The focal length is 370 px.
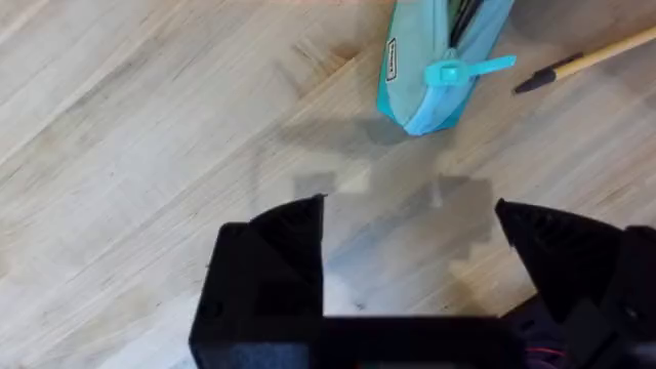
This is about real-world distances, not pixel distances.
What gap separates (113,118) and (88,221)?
0.365 ft

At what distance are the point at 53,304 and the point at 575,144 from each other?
55.3 centimetres

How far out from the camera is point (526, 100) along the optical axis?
0.35 meters

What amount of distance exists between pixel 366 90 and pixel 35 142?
0.35 meters

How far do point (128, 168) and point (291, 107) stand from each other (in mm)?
180

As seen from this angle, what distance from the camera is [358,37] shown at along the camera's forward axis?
35.7 centimetres

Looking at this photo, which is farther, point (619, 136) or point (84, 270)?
point (84, 270)

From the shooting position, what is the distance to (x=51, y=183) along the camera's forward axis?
1.283 ft

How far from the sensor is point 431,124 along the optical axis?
306 mm

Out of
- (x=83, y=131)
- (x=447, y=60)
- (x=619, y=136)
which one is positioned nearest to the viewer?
(x=447, y=60)

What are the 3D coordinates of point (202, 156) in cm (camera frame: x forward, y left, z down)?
(37.6, 12.3, -3.3)

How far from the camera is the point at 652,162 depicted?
1.141 feet

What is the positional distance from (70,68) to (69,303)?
24.7 centimetres

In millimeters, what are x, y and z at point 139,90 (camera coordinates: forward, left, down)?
(377, 187, -99)

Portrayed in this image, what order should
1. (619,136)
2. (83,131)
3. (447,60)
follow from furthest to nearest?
(83,131) > (619,136) > (447,60)

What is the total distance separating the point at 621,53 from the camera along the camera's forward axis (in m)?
0.34

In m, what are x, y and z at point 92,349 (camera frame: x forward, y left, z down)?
(0.399, 0.248, 0.171)

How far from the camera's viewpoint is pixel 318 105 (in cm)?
36.4

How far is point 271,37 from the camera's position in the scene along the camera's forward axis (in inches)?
14.29

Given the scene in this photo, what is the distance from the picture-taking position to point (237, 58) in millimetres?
367

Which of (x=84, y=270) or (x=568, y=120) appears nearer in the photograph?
(x=568, y=120)

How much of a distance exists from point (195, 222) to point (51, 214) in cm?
15.6
